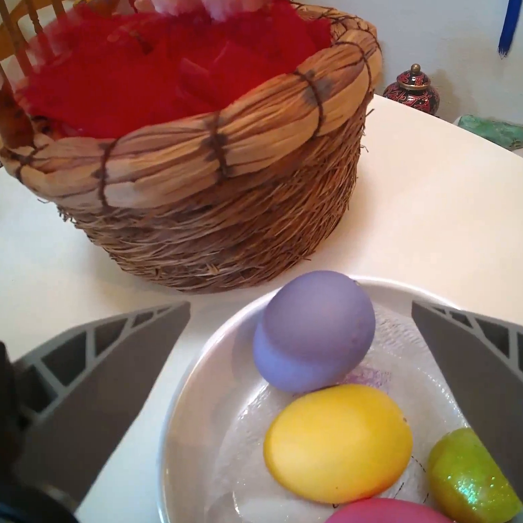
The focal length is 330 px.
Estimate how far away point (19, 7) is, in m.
0.886
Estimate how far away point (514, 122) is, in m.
1.234
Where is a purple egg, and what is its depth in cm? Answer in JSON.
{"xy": [315, 330], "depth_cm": 11.2}
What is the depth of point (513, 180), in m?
0.267
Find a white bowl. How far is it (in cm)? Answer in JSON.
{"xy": [201, 376], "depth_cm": 12.2}
